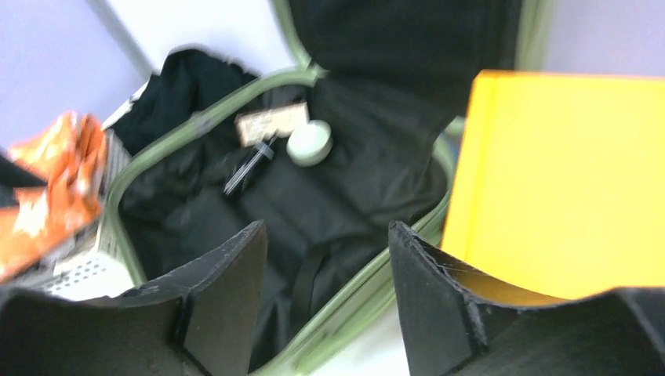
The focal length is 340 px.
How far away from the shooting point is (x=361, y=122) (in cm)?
53.6

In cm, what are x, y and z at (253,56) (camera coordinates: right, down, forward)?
(-17.7, -30.4, 77.6)

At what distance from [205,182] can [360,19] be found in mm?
366

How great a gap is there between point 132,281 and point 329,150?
34.7cm

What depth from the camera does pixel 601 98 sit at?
280 mm

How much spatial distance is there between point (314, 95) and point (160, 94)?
38.8 centimetres

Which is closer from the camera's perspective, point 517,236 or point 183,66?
point 517,236

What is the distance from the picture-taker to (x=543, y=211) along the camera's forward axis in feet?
0.767

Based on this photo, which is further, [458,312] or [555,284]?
[555,284]

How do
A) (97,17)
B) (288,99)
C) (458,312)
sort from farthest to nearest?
(97,17) → (288,99) → (458,312)

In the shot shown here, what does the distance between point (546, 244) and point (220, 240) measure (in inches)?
16.96

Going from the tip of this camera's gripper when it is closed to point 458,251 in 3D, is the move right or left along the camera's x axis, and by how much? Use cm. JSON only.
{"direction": "right", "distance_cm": 8.7}

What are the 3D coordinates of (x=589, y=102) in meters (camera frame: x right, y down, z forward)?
(0.216, -0.073, 0.281)

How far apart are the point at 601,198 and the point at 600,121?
0.077m

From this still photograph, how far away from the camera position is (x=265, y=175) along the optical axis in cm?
59.8

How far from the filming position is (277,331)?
1.344 ft

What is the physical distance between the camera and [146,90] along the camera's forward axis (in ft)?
2.793

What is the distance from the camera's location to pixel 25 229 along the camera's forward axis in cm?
45.5

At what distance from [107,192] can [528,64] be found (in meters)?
0.572

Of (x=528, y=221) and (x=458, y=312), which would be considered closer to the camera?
(x=458, y=312)

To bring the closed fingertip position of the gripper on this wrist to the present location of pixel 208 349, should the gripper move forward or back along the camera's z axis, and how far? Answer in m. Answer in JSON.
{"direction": "back", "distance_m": 0.073}

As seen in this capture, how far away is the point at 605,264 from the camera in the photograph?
20.5 cm

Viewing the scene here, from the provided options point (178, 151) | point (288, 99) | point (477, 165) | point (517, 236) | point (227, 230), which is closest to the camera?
point (517, 236)

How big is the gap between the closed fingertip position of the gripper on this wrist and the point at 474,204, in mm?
144

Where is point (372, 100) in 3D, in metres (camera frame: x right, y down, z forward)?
(0.063, -0.133, 0.509)

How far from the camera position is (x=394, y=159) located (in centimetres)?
51.3

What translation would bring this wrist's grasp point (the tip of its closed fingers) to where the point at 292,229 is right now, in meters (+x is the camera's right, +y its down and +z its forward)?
(-0.057, 0.045, 0.377)
